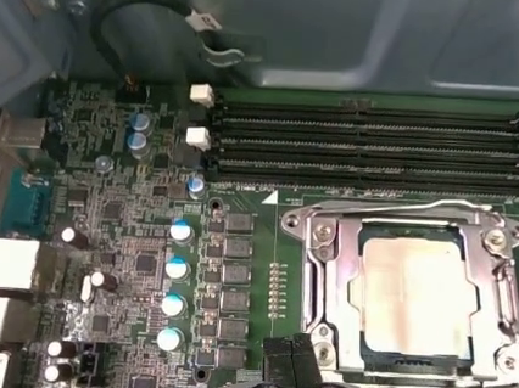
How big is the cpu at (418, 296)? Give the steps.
Physical size ≈ 4.8 cm
Edges: (350, 294), (475, 298)
Size in the image = √((475 - 350)² + (298 - 294)²) = 125 px
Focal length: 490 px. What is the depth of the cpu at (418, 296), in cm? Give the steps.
Depth = focal length · physical size / size in the image = 490 · 4.8 / 125 = 18.8 cm
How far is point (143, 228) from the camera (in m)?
0.199
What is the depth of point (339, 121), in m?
0.215
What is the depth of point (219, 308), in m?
0.187
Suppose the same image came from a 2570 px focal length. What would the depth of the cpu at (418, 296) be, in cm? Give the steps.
Depth = focal length · physical size / size in the image = 2570 · 4.8 / 125 = 98.7 cm
